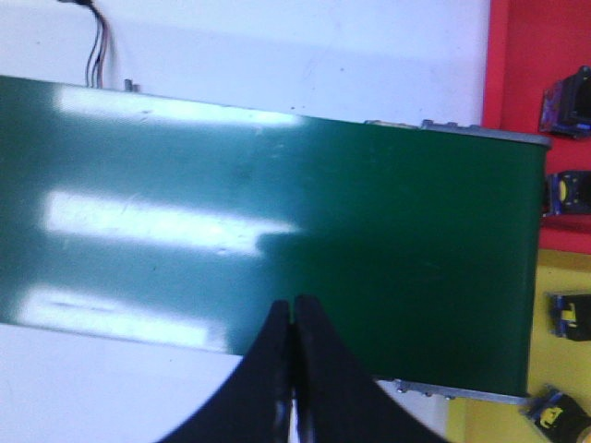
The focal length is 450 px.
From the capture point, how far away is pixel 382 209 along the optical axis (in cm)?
26.9

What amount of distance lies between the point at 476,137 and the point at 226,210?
15.4 cm

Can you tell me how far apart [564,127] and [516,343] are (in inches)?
6.30

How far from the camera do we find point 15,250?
266 millimetres

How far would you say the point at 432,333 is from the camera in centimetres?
26.3

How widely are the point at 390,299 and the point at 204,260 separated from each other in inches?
4.35

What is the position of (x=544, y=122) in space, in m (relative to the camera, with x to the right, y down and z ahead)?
(0.184, -0.065, 0.336)

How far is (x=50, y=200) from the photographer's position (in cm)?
26.9

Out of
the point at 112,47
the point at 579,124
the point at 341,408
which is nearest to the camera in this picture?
the point at 341,408

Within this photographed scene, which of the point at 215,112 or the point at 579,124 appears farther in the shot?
the point at 579,124

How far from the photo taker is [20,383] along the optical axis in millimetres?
328

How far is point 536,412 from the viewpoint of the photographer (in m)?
0.311

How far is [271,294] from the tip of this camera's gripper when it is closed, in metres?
0.150

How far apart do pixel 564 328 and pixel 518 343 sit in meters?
0.069

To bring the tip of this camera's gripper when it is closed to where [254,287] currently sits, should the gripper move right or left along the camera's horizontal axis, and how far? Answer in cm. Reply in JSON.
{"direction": "left", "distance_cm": 2.5}

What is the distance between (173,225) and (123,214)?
30 millimetres

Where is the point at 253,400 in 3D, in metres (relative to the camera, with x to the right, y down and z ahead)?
(-0.006, 0.030, 0.071)

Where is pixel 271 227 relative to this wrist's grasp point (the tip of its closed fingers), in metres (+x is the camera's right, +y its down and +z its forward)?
(-0.015, -0.022, 0.151)

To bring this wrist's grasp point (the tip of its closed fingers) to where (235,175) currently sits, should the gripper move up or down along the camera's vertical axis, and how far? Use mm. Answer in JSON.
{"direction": "up", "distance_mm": 53}

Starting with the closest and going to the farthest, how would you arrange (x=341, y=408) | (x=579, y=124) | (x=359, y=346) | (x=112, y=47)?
(x=341, y=408) < (x=359, y=346) < (x=579, y=124) < (x=112, y=47)

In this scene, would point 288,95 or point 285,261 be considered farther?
point 288,95

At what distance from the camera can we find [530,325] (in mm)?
267

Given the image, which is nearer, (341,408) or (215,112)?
(341,408)

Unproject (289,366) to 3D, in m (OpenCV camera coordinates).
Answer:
(-0.001, 0.028, 0.081)

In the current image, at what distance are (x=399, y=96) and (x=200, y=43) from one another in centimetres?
15.7

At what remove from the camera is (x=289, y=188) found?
0.885 ft

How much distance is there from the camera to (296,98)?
13.64 inches
